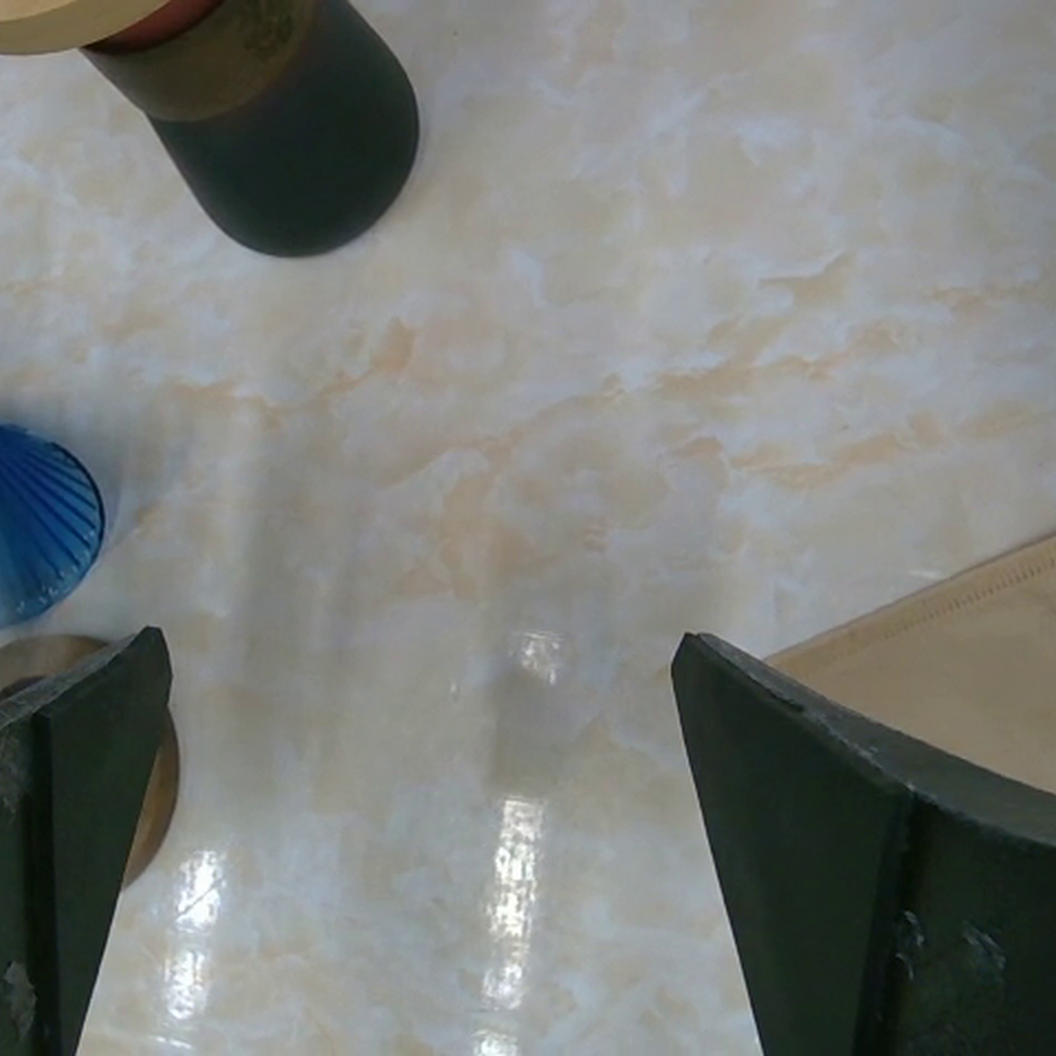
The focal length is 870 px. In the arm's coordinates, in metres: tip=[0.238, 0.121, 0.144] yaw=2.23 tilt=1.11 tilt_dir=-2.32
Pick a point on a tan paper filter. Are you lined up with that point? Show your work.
Tan paper filter: at (1010, 665)
Where the gripper would land if lowered vertically: (549, 685)
Error right in the image ≈ 0.130 m
Error up in the image ≈ 0.004 m
Image right, in the arm's axes = (cos(yaw), sin(yaw)) = (cos(2.23), sin(2.23)) = (-0.612, 0.790)
Image up, in the arm's axes = (-sin(yaw), cos(yaw)) = (-0.790, -0.612)
Move = error right × image right + error up × image up = 0.130 × (-0.612, 0.790) + 0.004 × (-0.790, -0.612) = (-0.083, 0.100) m
Target = tip + move = (0.238, 0.121) + (-0.083, 0.100) = (0.155, 0.221) m
Length of the move = √((-0.083)² + 0.100²) = 0.130 m
Lined up (within 0.02 m)? 0.130 ≥ 0.02, so no
